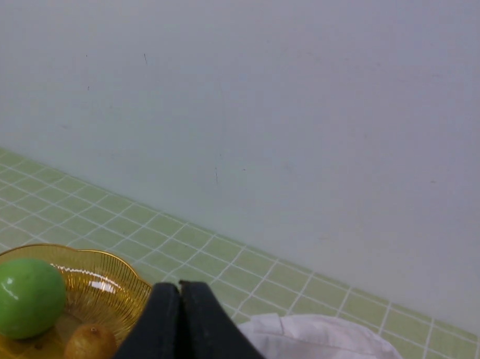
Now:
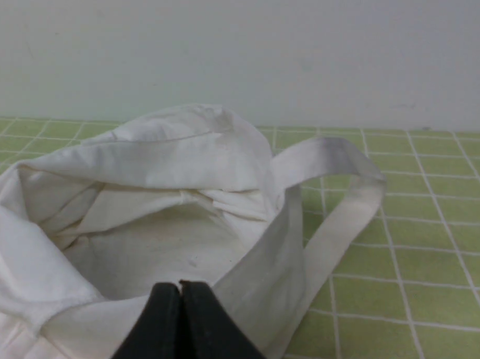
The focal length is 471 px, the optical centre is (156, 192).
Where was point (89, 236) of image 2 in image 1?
out of view
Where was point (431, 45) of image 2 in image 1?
out of view
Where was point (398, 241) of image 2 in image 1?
out of view
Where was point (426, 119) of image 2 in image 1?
out of view
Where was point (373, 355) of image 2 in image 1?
out of view
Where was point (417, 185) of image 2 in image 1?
out of view
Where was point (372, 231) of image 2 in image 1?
out of view
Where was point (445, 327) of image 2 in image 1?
out of view
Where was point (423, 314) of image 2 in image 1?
out of view
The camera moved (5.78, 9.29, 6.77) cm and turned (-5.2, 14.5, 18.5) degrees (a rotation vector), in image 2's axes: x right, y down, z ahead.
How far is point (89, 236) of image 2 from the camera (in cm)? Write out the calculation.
In image 1: out of view, so can't triangulate
Depth by eye ~ 39.4 cm
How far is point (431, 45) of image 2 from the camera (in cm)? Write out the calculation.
In image 1: out of view, so can't triangulate
Depth by eye ~ 49.1 cm
